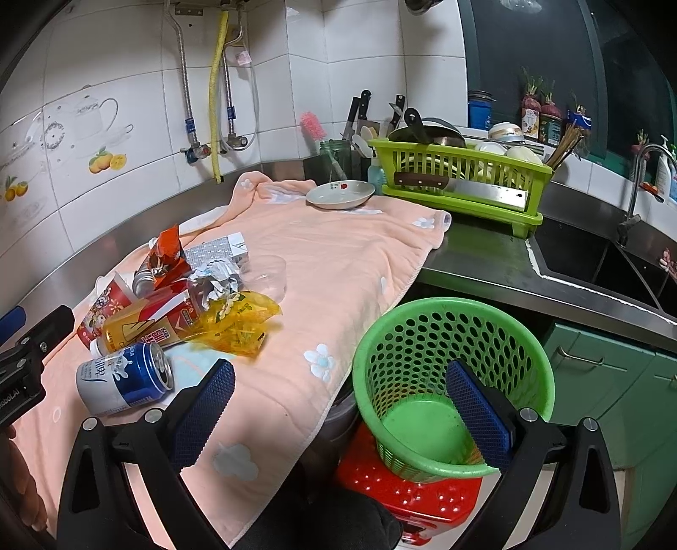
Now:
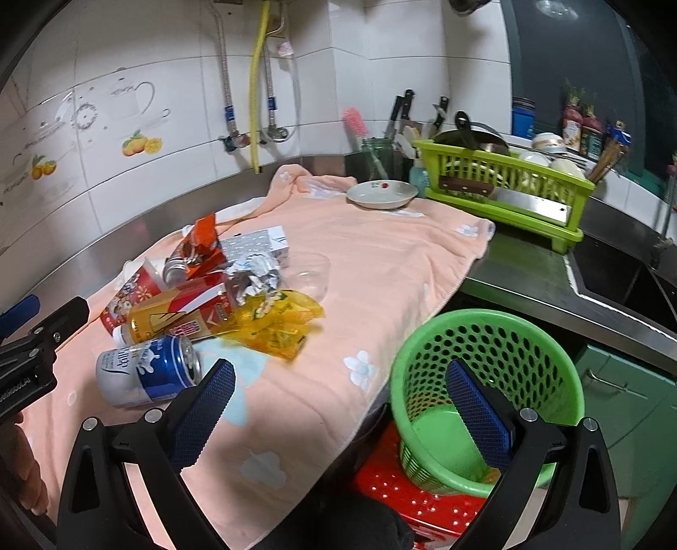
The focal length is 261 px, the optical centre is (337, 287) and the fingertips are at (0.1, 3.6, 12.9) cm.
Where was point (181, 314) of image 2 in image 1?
[151, 322]
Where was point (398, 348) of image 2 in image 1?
[359, 340]
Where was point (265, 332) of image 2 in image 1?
[227, 333]
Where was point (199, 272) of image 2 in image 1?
[165, 281]
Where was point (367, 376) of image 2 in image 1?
[327, 368]
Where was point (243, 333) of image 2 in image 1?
[208, 335]
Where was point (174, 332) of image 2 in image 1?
[146, 340]
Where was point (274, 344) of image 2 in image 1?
[236, 344]
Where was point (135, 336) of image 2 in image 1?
[110, 347]
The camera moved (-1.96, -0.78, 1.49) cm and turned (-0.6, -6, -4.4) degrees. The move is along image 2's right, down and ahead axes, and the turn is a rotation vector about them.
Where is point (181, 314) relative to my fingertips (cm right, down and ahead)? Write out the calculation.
Match in image 1: (151, 322)
Lens distortion: too large to triangulate
Depth by eye ~ 25.2 cm
Right of the camera ~ -17.3 cm
Down from the camera ~ 2.9 cm
Offset = (right, down, depth) - fingertips = (-17.3, 2.9, 25.2) - (0.1, 3.6, 12.9) = (-17.4, -0.7, 12.3) cm
Between the fingers? no
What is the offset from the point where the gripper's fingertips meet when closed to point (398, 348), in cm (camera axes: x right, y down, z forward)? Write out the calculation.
Match in image 1: (359, 340)
Lens distortion: too large to triangulate
Depth by eye ~ 31.0 cm
Right of the camera ~ 7.6 cm
Down from the camera ~ 7.5 cm
Offset = (right, down, depth) - fingertips = (7.6, 7.5, 31.0) - (0.1, 3.6, 12.9) = (7.5, 3.9, 18.1) cm
Between the fingers? no
